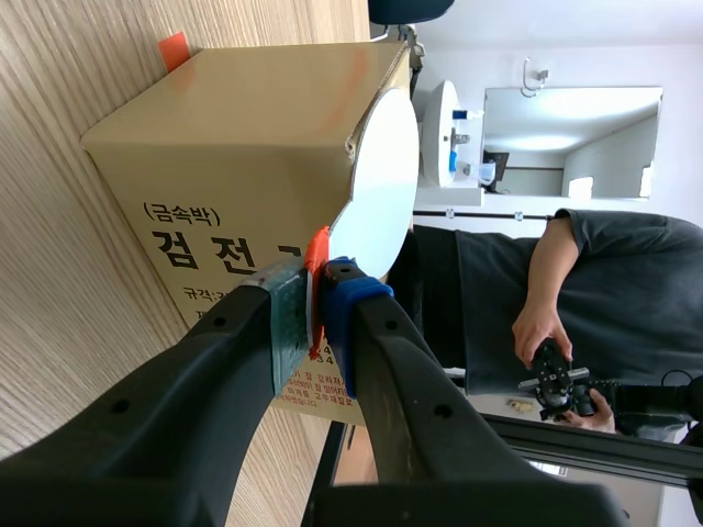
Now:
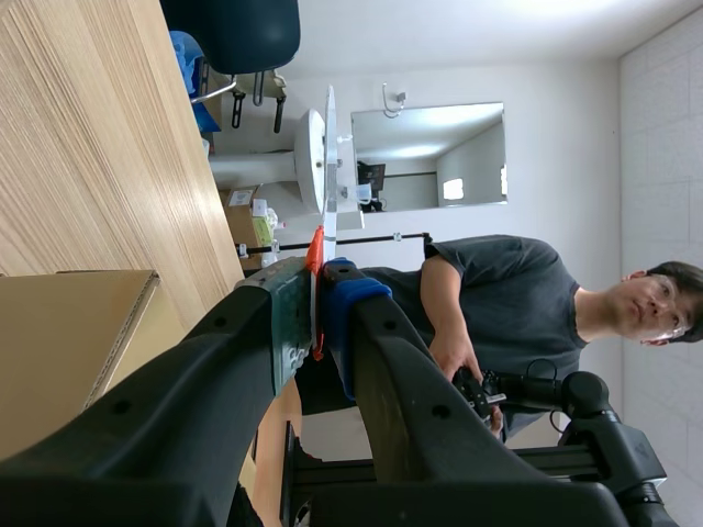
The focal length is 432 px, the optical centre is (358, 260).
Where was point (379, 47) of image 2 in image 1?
[528, 19]
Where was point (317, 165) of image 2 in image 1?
[445, 138]
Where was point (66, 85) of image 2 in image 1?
out of view
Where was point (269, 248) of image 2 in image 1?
hidden
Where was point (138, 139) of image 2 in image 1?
[335, 29]
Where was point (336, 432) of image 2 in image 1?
hidden
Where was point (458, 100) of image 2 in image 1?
[607, 82]
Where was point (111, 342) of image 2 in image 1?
[385, 67]
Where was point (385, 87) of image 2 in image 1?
[526, 63]
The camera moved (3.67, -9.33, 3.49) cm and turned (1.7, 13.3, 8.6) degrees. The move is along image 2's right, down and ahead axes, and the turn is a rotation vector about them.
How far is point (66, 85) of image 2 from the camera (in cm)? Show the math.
In image 1: out of view, so can't triangulate
Depth by eye ≈ 26.7 cm
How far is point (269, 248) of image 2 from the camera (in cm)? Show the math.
In image 1: hidden, so can't triangulate
Depth by eye ≈ 183.8 cm
